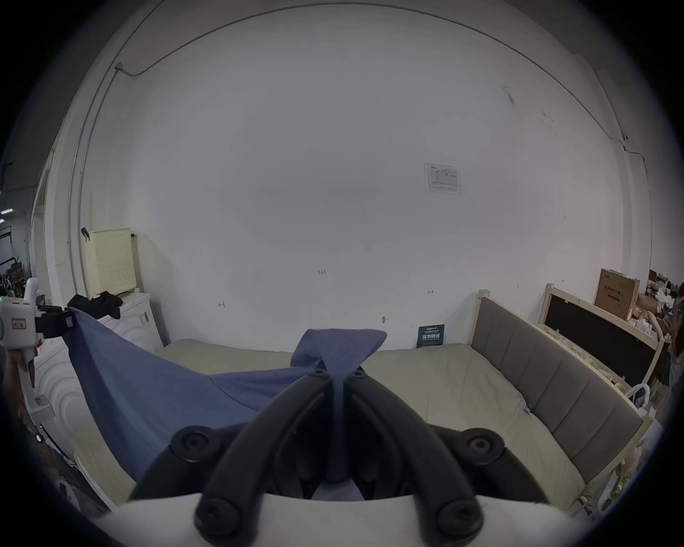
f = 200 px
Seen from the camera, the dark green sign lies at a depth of one hundred thirteen centimetres.
